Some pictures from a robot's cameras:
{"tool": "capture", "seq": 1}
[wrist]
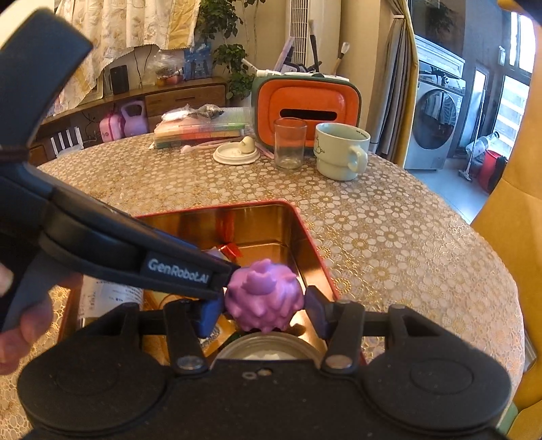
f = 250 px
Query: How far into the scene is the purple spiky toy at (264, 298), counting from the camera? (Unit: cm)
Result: ~12.7 centimetres.
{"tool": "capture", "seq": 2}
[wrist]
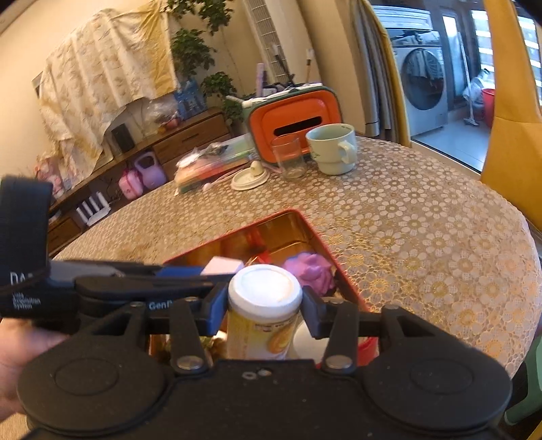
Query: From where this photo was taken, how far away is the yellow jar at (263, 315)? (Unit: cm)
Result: ~11.4 centimetres.
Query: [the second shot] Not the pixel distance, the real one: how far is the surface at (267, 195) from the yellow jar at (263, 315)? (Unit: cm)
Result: ~36.0 centimetres.
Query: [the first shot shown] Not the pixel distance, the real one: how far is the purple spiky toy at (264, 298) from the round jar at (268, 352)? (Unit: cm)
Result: ~5.0 centimetres.
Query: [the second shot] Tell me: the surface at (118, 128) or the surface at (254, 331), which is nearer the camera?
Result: The surface at (254, 331).
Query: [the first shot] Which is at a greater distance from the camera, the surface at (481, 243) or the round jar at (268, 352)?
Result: The surface at (481, 243).
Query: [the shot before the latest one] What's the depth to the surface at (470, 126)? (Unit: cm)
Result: ~158.5 centimetres.
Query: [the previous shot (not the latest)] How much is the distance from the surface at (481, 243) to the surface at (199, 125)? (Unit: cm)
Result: ~54.2 centimetres.
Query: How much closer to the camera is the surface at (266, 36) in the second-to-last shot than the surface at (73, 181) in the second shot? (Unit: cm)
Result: 26.5 centimetres.
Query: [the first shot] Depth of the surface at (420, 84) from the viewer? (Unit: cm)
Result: ~119.8 centimetres.
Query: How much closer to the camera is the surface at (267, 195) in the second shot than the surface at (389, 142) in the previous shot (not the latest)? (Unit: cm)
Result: 77.1 centimetres.
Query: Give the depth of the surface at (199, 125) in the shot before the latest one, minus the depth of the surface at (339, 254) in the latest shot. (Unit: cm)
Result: 15.8 centimetres.
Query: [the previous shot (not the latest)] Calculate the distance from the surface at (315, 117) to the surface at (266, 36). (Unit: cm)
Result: ~144.3 centimetres.
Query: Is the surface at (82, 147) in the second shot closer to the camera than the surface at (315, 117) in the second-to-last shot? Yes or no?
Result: No.
